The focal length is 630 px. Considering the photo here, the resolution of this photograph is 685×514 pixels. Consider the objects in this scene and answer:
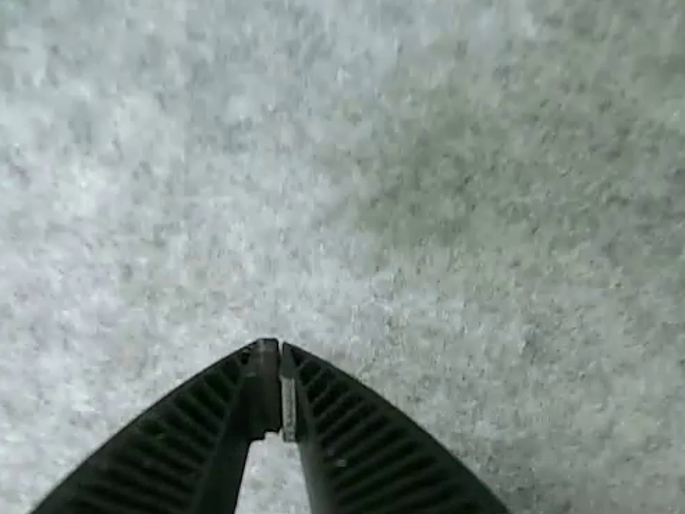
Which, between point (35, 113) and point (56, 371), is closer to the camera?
point (35, 113)

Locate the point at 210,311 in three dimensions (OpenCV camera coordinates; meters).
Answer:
(-0.034, 0.014, 0.161)

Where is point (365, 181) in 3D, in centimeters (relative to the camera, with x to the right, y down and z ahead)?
(0.5, -1.8, 14.9)

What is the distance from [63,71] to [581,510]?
185mm

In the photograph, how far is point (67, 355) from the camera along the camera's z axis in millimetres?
165

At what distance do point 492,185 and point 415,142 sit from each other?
21 mm

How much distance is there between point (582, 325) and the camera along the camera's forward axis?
16.7 cm

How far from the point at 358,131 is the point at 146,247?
0.192 ft

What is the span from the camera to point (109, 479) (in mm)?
88

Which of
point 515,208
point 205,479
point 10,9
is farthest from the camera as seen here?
point 515,208

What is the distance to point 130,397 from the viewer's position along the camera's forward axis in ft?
0.561

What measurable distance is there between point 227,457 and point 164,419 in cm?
1.2

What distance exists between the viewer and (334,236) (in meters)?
0.154

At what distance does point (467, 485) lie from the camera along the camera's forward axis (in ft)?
0.292

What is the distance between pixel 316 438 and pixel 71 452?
11.1cm

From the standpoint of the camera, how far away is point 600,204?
0.504 feet

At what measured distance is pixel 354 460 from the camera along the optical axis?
9.4 centimetres

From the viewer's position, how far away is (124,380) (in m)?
0.169

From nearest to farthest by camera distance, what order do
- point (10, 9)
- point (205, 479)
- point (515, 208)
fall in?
point (205, 479) < point (10, 9) < point (515, 208)

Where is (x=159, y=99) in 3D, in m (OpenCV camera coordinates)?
(-0.041, -0.035, 0.138)

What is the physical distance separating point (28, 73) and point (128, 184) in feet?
0.104

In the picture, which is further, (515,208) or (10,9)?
(515,208)
